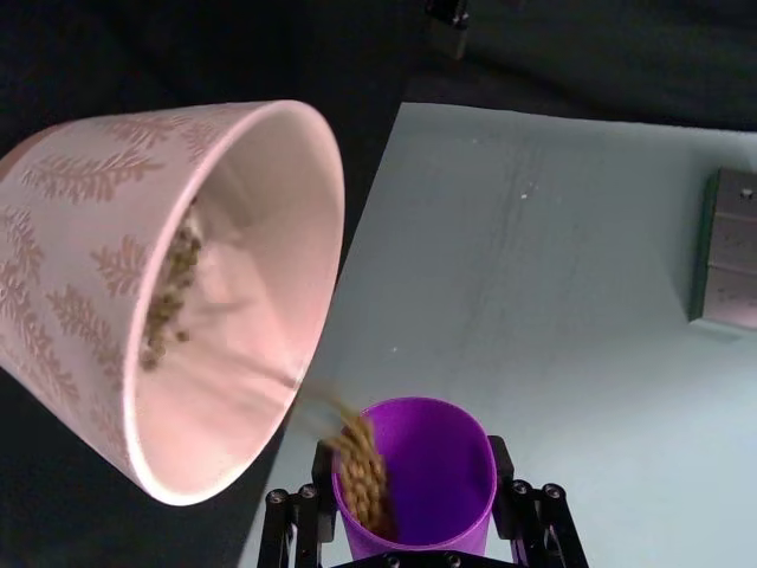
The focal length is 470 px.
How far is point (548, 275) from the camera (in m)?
0.769
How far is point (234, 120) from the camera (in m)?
0.115
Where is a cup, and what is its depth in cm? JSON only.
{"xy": [98, 189], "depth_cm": 10.9}
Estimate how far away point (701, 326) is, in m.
0.716
